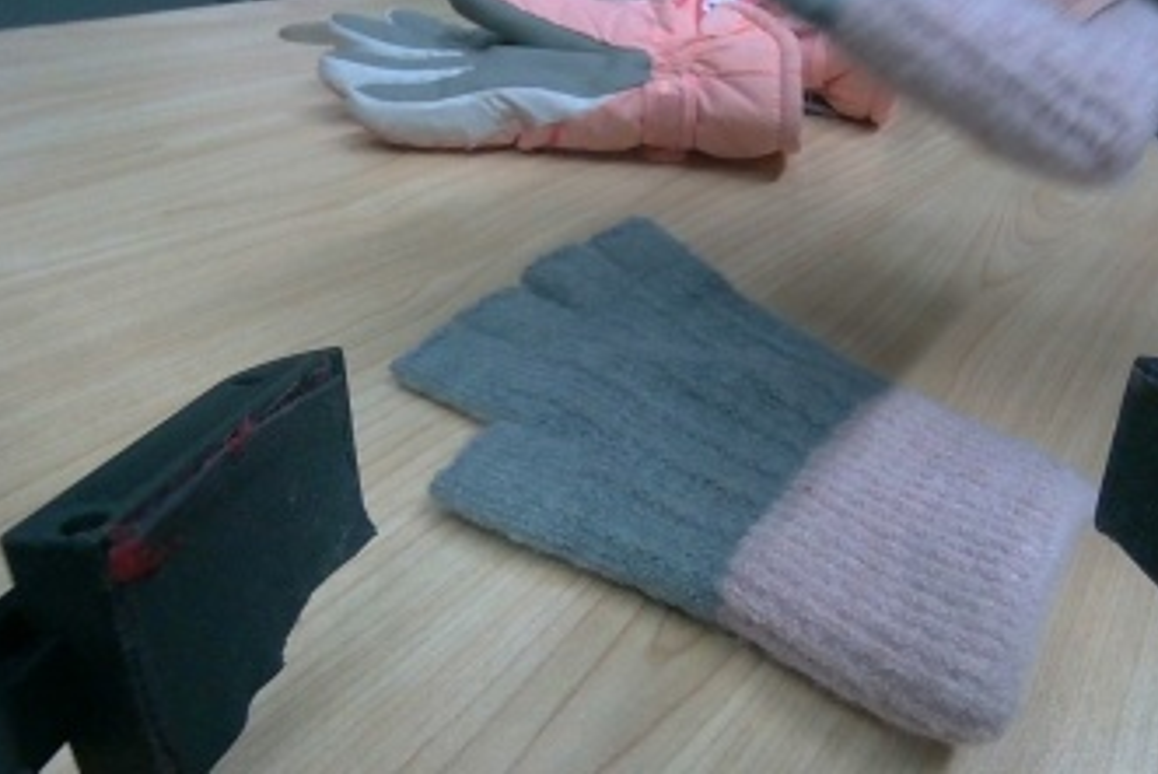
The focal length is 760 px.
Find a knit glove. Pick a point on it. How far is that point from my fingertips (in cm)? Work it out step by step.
Where the fingertips would meet: pixel (722, 404), depth ≈ 11.4 cm
Knit glove: pixel (697, 457), depth ≈ 17.0 cm
Ahead = object depth − fingertip depth = 17.0 − 11.4 = 5.6 cm
Right of the fingertips ≈ -0.1 cm
Down from the fingertips ≈ 1.5 cm
Straight-line distance = √(ahead² + right² + down²) = √(5.6² + (-0.1)² + 1.5²) = 5.8 cm
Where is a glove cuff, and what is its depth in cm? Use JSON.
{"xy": [890, 572], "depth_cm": 14.2}
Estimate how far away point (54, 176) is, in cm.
27.0
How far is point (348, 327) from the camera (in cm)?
21.4
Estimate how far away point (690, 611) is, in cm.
14.5
